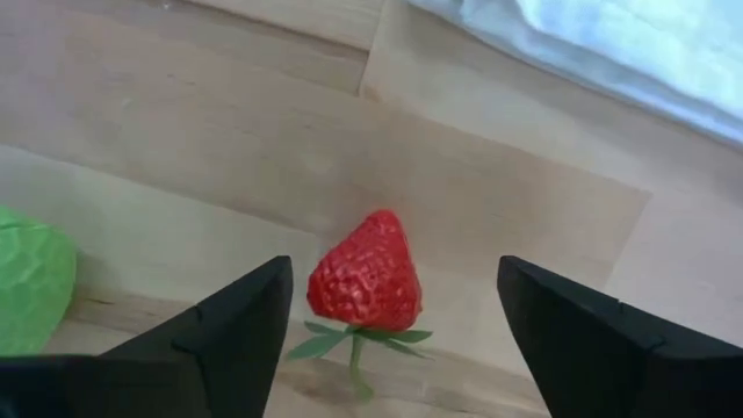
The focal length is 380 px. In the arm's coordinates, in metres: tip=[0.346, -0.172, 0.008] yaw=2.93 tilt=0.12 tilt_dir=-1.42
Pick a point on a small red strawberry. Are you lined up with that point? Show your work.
Small red strawberry: pixel (365, 273)
Where the gripper would land: (406, 272)
Error right in the image ≈ -0.011 m
Error up in the image ≈ 0.005 m
Image right, in the arm's axes = (cos(yaw), sin(yaw)) = (cos(2.93), sin(2.93)) = (-0.978, 0.210)
Image up, in the arm's axes = (-sin(yaw), cos(yaw)) = (-0.210, -0.978)
Move = error right · image right + error up · image up = -0.011 · (-0.978, 0.210) + 0.005 · (-0.210, -0.978) = (0.010, -0.007) m
Goal = tip + move = (0.346, -0.172) + (0.010, -0.007) = (0.356, -0.179) m
Distance to move = √(0.010² + (-0.007)²) = 0.012 m
Lined up (within 0.02 m)? 0.012 < 0.02, so yes
